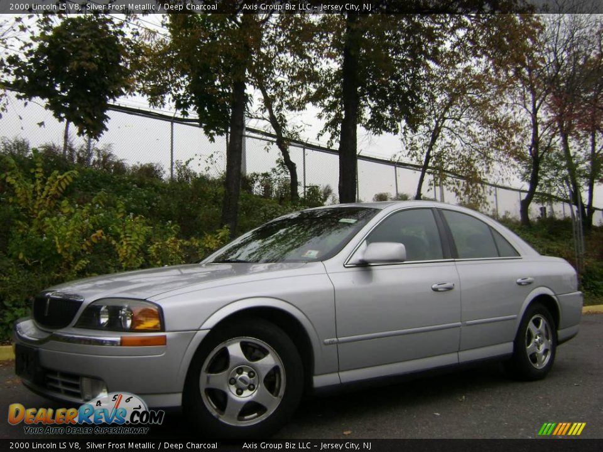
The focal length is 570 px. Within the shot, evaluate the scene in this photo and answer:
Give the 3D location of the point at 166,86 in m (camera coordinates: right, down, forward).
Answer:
(-2.56, -2.64, 10.88)

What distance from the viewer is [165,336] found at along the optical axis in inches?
119

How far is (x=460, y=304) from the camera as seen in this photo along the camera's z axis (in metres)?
4.35

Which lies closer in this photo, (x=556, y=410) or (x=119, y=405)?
(x=119, y=405)

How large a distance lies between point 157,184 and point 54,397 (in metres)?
9.86

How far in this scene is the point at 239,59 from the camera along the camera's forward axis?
32.2ft

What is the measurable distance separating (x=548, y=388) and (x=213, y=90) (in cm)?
796

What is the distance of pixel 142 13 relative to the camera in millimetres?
10398

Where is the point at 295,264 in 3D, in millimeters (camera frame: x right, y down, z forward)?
(-40, 257, 3826)

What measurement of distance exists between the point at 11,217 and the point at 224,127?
15.3 ft

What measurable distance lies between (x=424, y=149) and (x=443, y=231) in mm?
12642

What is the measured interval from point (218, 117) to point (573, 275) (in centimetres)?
767

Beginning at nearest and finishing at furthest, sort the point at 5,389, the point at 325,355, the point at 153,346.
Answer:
the point at 153,346
the point at 325,355
the point at 5,389

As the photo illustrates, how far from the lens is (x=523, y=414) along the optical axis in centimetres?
402

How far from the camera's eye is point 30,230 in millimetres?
7523

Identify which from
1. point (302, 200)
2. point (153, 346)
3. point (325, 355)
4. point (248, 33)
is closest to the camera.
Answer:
point (153, 346)

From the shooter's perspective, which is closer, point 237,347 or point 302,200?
point 237,347

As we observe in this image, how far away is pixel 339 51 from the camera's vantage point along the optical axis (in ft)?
35.3

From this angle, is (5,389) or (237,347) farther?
(5,389)

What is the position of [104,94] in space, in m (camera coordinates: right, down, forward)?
(-3.54, -2.36, 10.32)

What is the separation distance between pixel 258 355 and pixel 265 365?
70 mm

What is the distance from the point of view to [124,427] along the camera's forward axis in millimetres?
3240

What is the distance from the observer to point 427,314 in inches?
162
